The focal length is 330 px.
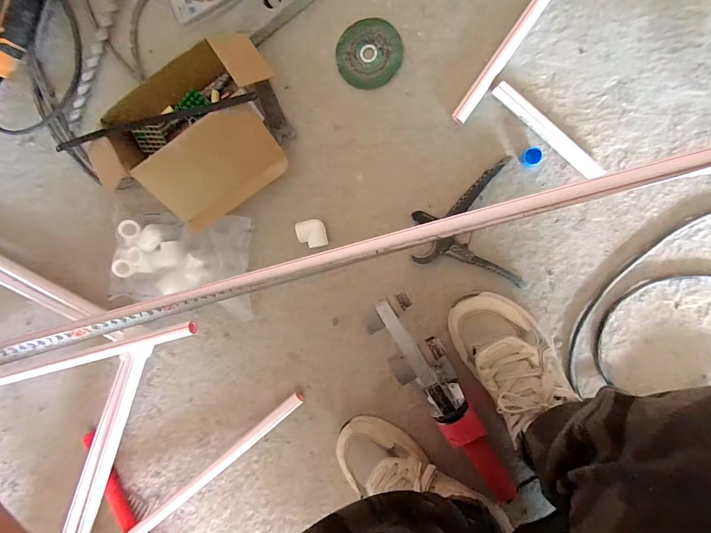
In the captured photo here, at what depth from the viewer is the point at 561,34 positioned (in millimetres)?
441

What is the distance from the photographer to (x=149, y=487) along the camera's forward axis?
57.7 cm

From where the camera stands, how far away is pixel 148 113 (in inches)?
18.73

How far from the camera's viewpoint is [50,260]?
22.53 inches

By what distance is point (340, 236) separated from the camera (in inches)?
19.54

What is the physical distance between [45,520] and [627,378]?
1.011 metres

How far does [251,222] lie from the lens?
495 mm

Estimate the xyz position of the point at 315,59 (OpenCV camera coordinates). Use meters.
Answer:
(-0.059, -0.308, 0.488)

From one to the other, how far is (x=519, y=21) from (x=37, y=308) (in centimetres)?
88.0

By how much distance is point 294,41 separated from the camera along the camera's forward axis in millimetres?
484

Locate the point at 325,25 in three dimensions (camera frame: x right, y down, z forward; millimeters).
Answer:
(-44, -352, 480)

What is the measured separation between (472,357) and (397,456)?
7.14 inches

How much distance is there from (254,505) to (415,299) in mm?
449

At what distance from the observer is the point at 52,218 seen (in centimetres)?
57.2

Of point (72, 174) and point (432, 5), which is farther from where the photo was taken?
point (72, 174)

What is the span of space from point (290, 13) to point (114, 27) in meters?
0.279

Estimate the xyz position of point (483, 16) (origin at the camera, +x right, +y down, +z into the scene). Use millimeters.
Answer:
(178, -347, 456)

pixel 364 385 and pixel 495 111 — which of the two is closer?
pixel 495 111

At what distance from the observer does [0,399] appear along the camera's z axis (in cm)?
56.4

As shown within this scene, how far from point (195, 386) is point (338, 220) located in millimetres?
372
